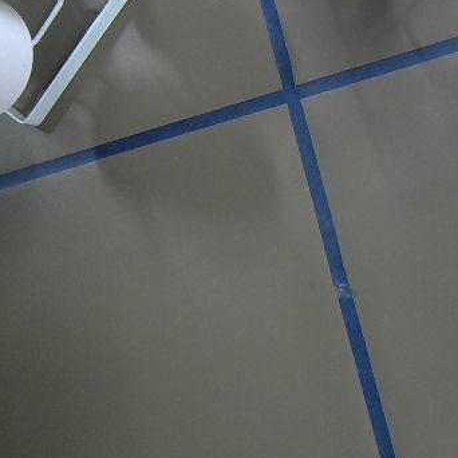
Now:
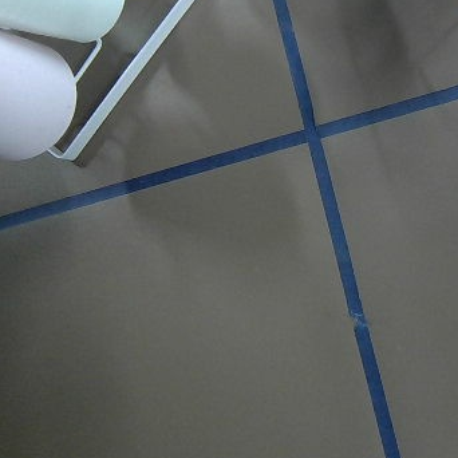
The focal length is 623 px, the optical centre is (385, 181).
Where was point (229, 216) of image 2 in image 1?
[205, 182]
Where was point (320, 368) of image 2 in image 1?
[304, 341]
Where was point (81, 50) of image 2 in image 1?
[40, 6]
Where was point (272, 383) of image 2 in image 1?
[254, 357]
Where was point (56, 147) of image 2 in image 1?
[17, 110]
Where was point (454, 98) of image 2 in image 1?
[442, 54]
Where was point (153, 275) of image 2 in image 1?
[126, 246]
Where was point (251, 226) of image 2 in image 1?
[228, 193]
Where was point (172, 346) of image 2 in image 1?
[148, 319]
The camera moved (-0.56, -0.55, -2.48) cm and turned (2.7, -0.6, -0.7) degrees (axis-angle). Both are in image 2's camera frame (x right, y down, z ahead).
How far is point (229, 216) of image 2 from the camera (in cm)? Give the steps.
Match in image 1: (205, 182)
Lens distortion: small
Corrected for the turn = (205, 182) rotated by (-2.7, 0.6, 0.7) degrees = (212, 209)
Disparity in x = 212 − 229 = -17 px
Pixels from centre = 212 − 385 = -173 px
Depth = (focal length × move right − pixels from centre × move ahead) / disparity = (623 × (-0.56) − (-173) × (-2.48)) / (-17) = (-348.88 − 429.04) / (-17) = -777.92 / (-17) = 45.8 cm
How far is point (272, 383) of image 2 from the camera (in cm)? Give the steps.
Match in image 1: (254, 357)
Lens distortion: small
Corrected for the turn = (254, 357) rotated by (-2.7, 0.6, 0.7) degrees = (257, 387)
Disparity in x = 257 − 272 = -15 px
Pixels from centre = 257 − 385 = -128 px
Depth = (focal length × move right − pixels from centre × move ahead) / disparity = (623 × (-0.56) − (-128) × (-2.48)) / (-15) = (-348.88 − 317.44) / (-15) = -666.32 / (-15) = 44.4 cm
